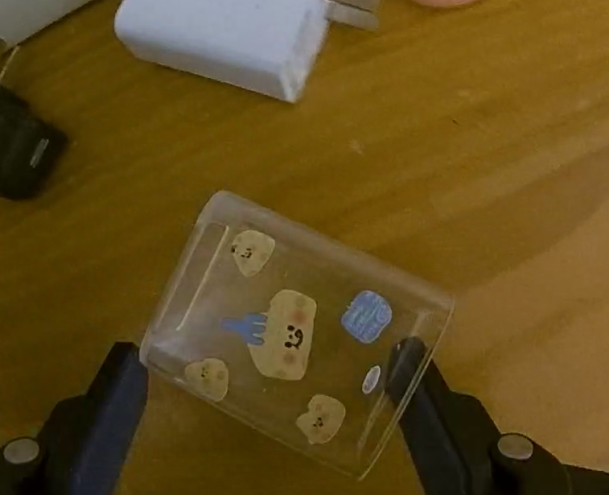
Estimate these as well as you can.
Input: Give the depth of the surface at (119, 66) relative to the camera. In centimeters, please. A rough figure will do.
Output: The camera is 14 centimeters from the surface at (119, 66).
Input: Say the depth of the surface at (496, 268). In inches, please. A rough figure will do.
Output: About 5 inches from the camera.
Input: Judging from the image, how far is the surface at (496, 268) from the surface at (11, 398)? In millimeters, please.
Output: roughly 153 millimeters
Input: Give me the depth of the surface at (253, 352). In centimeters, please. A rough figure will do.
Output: I'd say 10 centimeters.
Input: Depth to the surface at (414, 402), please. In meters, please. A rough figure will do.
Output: Roughly 0.10 meters from the viewpoint.
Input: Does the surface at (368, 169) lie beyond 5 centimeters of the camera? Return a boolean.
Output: True
